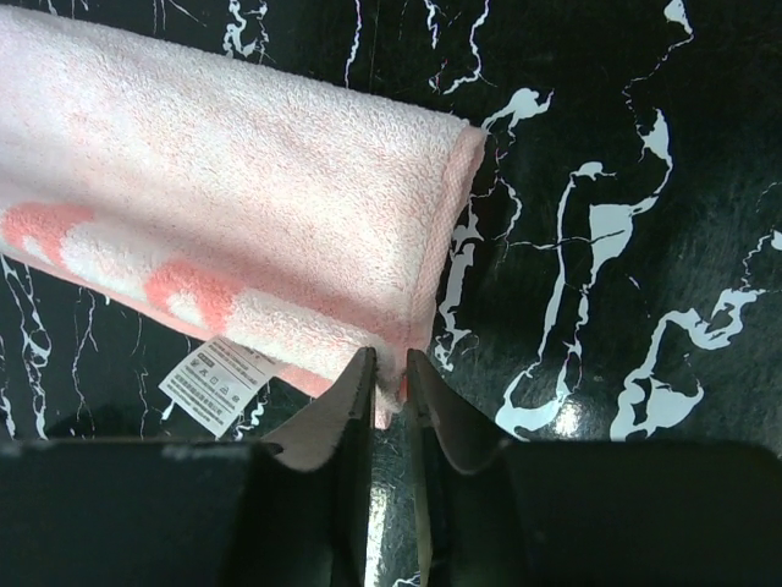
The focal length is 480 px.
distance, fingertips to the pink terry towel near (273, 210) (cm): 7.2
